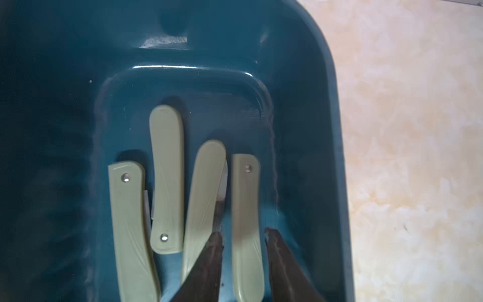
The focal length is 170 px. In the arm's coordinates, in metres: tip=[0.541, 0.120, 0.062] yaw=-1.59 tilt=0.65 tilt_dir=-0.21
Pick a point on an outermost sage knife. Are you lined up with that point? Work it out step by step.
Outermost sage knife: at (245, 188)
Spot straight below the gripper: (236, 230)
Offset right in the picture ≈ 0.007 m
Offset up in the picture ≈ 0.028 m
Picture right, in the arm's axes = (cos(yaw), sin(yaw)) = (cos(-1.59), sin(-1.59)) = (-0.019, -1.000)
Picture up, in the arm's axes = (-sin(yaw), cos(yaw)) = (1.000, -0.019)
Move = offset right × picture right + offset up × picture up = 0.007 × (-0.019, -1.000) + 0.028 × (1.000, -0.019) = (0.028, -0.008) m
Target = tip + move = (0.541, 0.120) + (0.028, -0.008) = (0.569, 0.112) m
Length of the move = √(0.028² + (-0.008)²) = 0.029 m
Lined up (within 0.02 m)? 0.029 ≥ 0.02, so no
